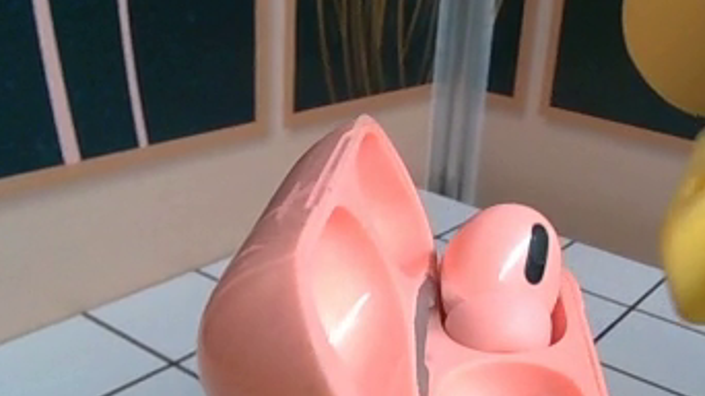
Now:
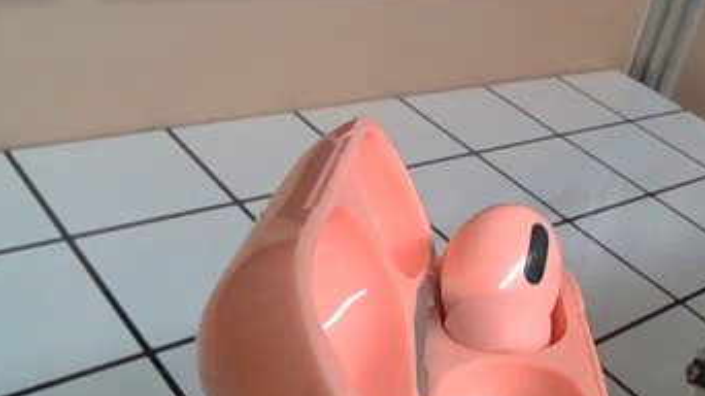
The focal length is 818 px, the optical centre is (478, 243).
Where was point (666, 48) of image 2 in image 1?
[458, 158]
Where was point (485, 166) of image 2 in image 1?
hidden
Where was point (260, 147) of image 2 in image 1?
[47, 363]
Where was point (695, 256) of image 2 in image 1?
hidden
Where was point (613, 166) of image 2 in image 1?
hidden
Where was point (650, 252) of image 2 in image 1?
hidden
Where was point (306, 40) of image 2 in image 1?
[78, 239]
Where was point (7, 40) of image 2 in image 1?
out of view
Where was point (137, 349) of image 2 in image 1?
out of view
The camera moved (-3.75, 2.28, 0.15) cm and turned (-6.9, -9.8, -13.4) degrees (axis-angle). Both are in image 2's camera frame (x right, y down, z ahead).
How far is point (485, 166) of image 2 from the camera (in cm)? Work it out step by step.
Same point in image 1: hidden, so can't triangulate
Estimated depth ~ 61.4 cm
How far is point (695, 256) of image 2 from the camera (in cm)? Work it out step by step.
Same point in image 1: hidden, so can't triangulate
Estimated depth ~ 57.4 cm
